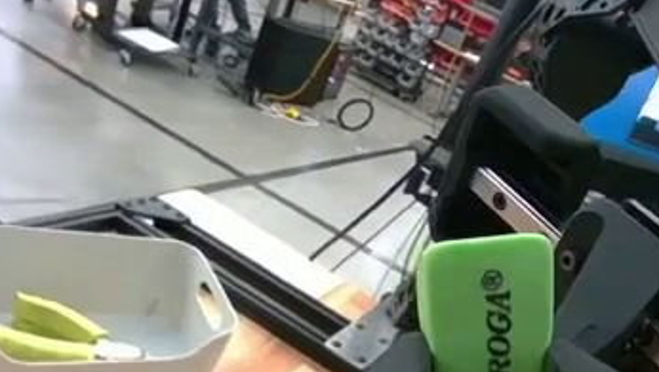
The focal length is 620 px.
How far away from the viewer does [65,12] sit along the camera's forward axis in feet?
15.151

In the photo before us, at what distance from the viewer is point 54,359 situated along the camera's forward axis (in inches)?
18.32

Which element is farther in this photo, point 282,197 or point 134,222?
point 282,197

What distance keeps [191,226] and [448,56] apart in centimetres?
458.0

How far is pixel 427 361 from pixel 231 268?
0.653 metres

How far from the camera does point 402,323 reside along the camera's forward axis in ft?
2.016

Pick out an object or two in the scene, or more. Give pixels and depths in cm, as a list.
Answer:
- bright green eraser (484, 353): 9.5 cm

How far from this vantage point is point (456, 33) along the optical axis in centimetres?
499.5

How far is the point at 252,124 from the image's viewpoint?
156.72 inches

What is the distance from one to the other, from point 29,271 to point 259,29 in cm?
393.8

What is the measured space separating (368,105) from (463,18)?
1024 millimetres

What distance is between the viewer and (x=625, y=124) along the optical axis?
87.4cm

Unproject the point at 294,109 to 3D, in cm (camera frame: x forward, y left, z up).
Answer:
(446.8, 22.5, 51.9)

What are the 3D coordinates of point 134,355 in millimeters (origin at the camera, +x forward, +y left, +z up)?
(494, 149, -132)

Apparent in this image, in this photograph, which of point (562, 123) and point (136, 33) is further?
point (136, 33)

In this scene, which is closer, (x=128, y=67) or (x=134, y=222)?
(x=134, y=222)

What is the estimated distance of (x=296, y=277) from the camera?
0.765 m

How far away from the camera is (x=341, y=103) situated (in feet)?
16.267
